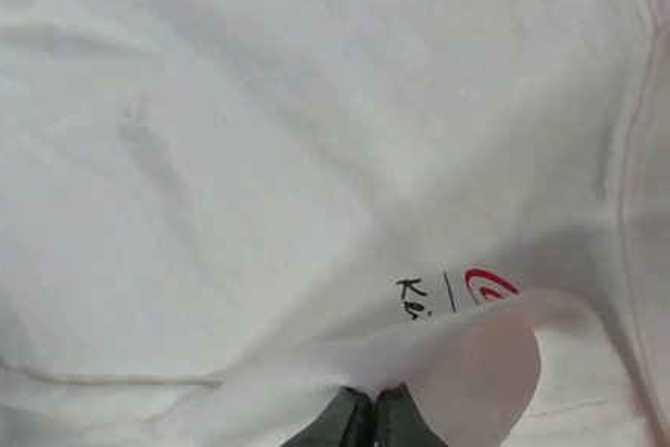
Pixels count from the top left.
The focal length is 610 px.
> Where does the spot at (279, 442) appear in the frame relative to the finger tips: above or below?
Below.
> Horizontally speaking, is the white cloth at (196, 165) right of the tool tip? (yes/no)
No.
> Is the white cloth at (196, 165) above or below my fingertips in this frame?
Above.
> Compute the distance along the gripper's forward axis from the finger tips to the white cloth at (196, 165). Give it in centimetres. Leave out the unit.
13.2
